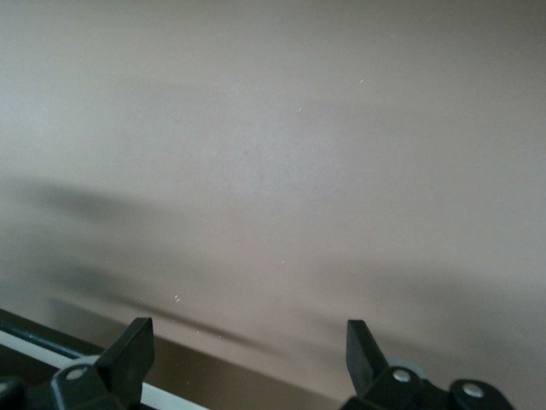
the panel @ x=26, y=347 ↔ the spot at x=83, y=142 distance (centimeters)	23
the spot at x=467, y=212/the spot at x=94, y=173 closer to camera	spot at x=467, y=212
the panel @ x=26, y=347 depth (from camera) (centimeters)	29
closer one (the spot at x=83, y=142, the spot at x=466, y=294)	spot at x=466, y=294
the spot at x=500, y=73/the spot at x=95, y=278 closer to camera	spot at x=500, y=73
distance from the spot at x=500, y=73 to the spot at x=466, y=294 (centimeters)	19
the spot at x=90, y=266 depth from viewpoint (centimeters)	39
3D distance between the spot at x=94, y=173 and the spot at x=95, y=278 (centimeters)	12
